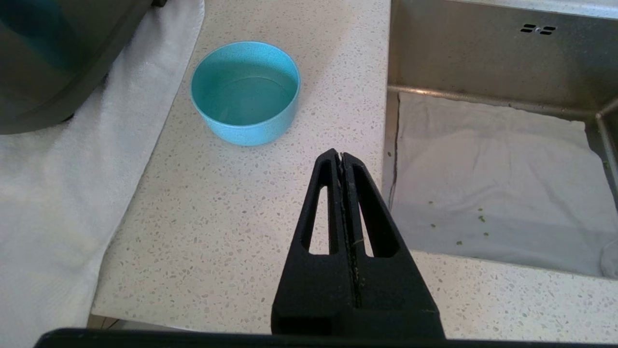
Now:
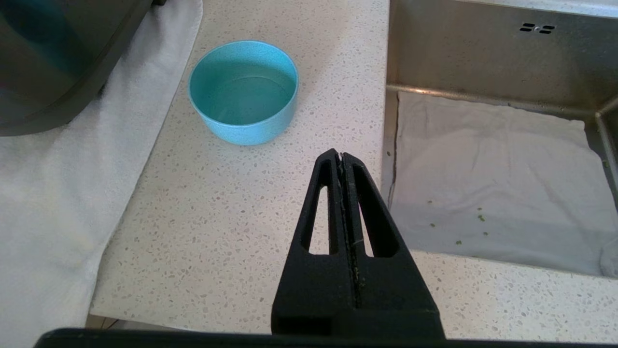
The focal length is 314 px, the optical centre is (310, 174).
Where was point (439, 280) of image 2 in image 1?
[440, 281]
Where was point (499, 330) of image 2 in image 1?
[500, 330]
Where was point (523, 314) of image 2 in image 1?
[524, 315]
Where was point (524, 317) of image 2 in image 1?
[525, 318]
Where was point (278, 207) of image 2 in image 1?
[280, 207]
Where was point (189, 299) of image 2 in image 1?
[190, 299]
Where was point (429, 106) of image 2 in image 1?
[430, 107]
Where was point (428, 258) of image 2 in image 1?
[429, 258]
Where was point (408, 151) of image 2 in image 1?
[409, 152]
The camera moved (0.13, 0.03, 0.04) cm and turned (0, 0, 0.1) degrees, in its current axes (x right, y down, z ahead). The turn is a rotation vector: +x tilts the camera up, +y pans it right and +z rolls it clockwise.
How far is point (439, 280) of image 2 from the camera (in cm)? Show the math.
In image 1: (440, 281)
Lens distortion: small
With the camera's turn undone = (440, 281) rotated by (0, 0, -0.1) degrees = (440, 281)
Shift in x = 440 - 439 = 1 px, too small to triangulate
Estimated depth ≈ 29.7 cm
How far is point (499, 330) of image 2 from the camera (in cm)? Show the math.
In image 1: (500, 330)
Lens distortion: small
With the camera's turn undone = (500, 330) rotated by (0, 0, -0.1) degrees = (500, 330)
Shift in x = 500 - 499 = 1 px, too small to triangulate
Estimated depth ≈ 27.7 cm
